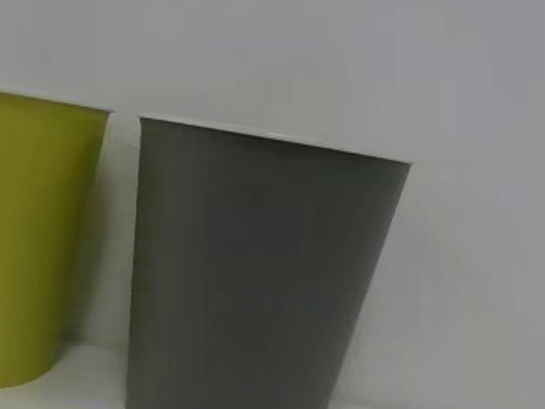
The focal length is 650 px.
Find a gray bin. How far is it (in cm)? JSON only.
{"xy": [248, 286], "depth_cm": 42.2}
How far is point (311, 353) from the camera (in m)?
0.448
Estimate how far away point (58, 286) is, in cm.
54.1
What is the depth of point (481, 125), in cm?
54.5
